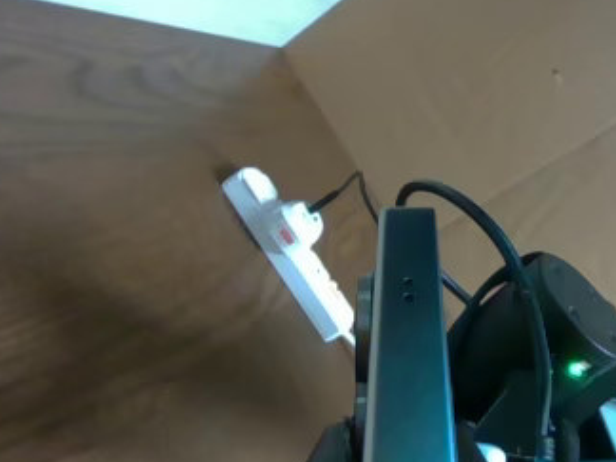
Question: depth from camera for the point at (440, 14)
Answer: around 0.980 metres

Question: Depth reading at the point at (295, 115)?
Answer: around 1.014 metres

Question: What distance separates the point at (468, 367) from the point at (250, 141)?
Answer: around 0.604 metres

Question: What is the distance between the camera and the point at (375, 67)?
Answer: around 1.040 metres

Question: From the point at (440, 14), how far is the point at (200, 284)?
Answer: around 0.645 metres

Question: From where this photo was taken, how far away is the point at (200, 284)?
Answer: around 0.574 metres

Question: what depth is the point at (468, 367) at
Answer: around 0.260 metres

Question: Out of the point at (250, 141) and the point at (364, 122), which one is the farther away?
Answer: the point at (364, 122)

